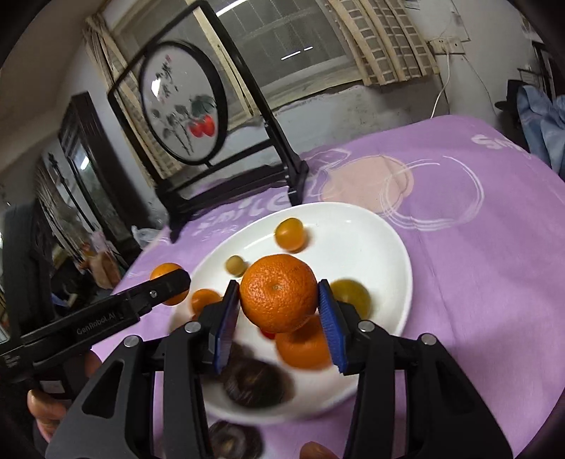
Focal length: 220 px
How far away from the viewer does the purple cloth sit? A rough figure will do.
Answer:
about 14 centimeters
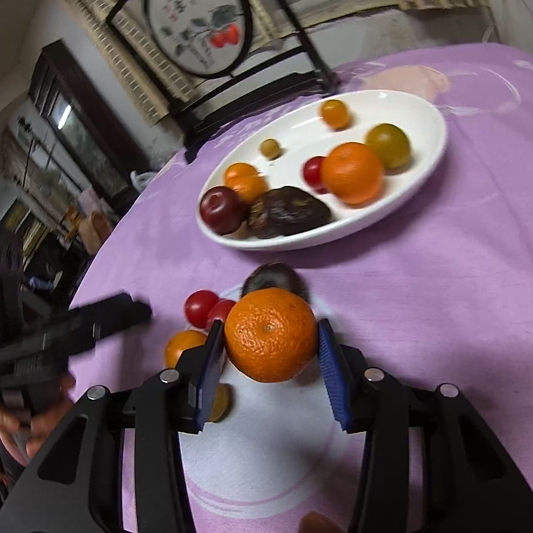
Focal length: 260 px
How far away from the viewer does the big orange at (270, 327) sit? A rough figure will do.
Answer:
about 11 centimeters
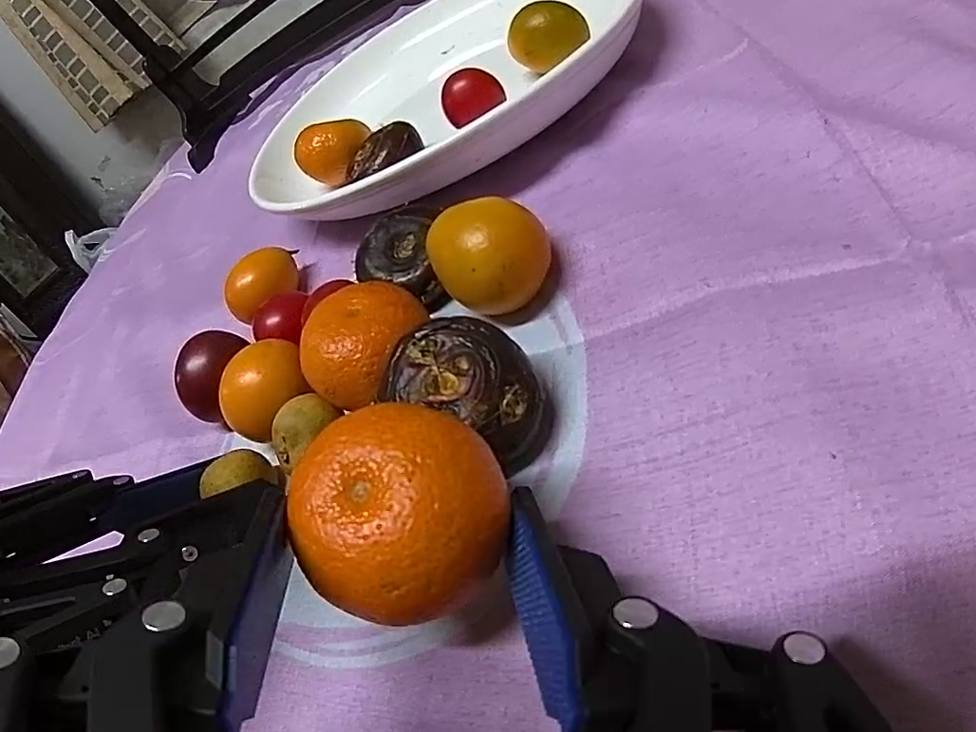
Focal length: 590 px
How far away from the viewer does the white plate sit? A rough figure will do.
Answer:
about 39 centimeters
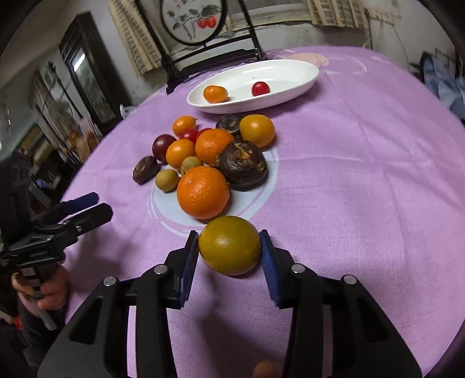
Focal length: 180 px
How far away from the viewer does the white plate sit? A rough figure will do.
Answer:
about 30 centimeters
